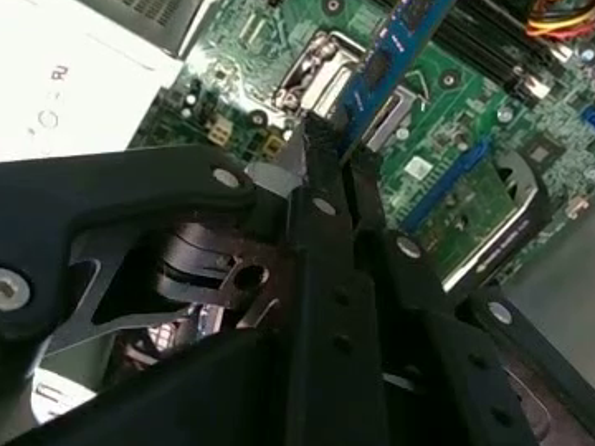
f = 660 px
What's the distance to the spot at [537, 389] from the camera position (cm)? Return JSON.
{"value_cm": 10.7}
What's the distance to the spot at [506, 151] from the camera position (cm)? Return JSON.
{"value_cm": 34.7}
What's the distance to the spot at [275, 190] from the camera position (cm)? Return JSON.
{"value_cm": 13.1}
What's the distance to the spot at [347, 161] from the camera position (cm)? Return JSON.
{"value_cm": 15.6}
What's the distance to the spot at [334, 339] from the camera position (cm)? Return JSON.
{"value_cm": 8.5}
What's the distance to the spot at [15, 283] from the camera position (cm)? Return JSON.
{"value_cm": 7.2}
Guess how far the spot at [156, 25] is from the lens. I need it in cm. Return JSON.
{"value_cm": 21.1}
